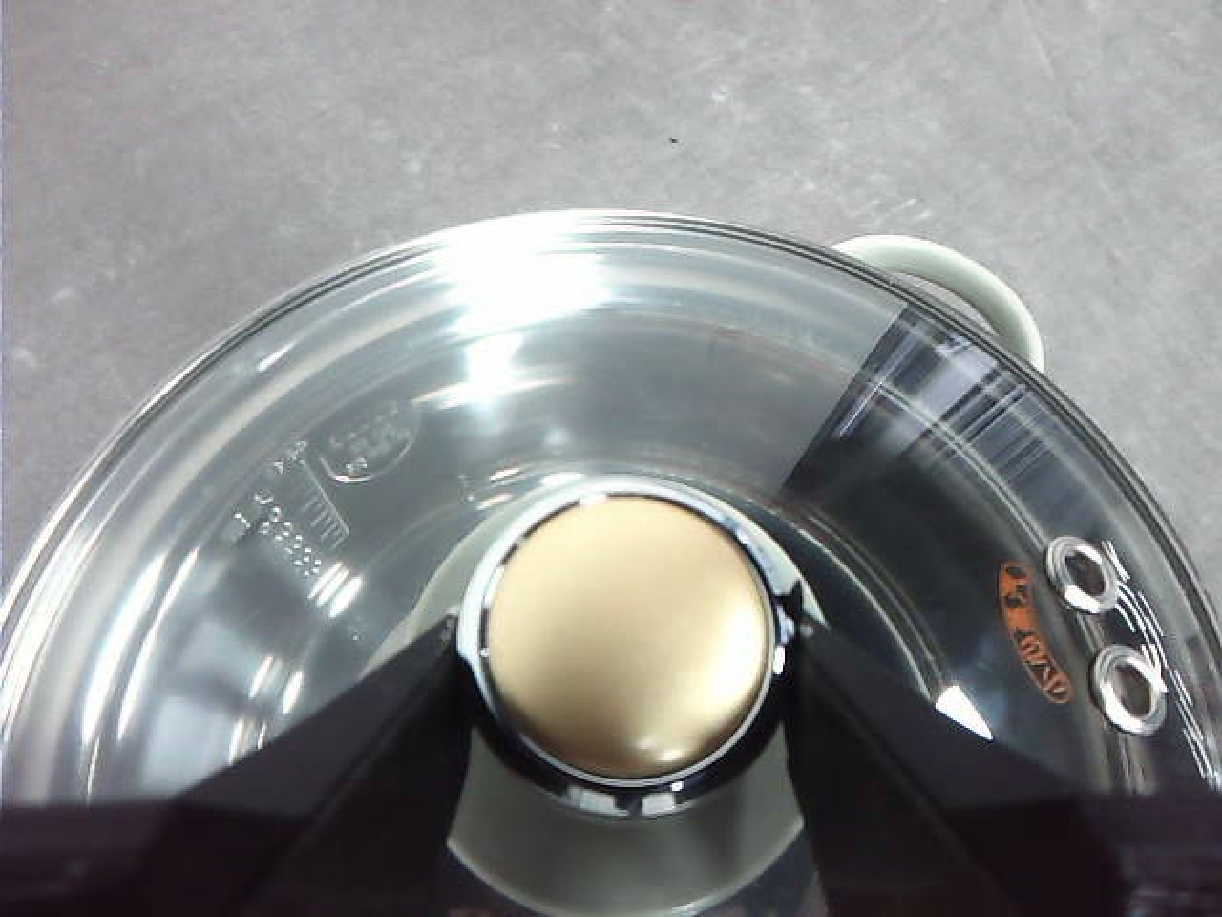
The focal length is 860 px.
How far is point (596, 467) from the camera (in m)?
0.226
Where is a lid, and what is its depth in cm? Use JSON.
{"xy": [270, 530], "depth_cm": 20.3}
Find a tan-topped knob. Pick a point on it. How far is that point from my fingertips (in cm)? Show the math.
Where the fingertips would meet: pixel (624, 634), depth ≈ 13.3 cm
Tan-topped knob: pixel (631, 619), depth ≈ 10.7 cm
Forward = object depth - fingertip depth = 10.7 - 13.3 = -2.6 cm
Right of the fingertips ≈ 0.1 cm
Down from the fingertips ≈ -0.7 cm
Straight-line distance = √(forward² + right² + down²) = √((-2.6)² + 0.1² + (-0.7)²) = 2.7 cm
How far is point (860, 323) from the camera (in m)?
0.213
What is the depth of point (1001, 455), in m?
0.202
